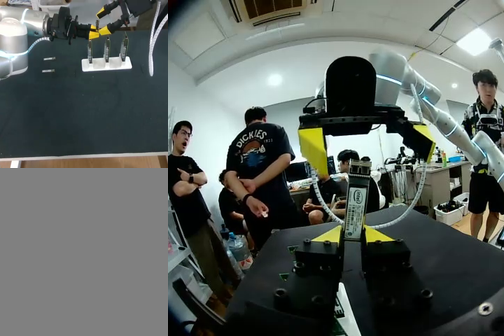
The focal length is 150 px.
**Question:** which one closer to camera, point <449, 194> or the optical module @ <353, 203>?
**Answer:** the optical module @ <353, 203>

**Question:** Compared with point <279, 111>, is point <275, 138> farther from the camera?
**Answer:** no

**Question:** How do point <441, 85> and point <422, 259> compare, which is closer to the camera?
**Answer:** point <422, 259>

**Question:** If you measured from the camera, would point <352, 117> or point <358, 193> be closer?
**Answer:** point <358, 193>

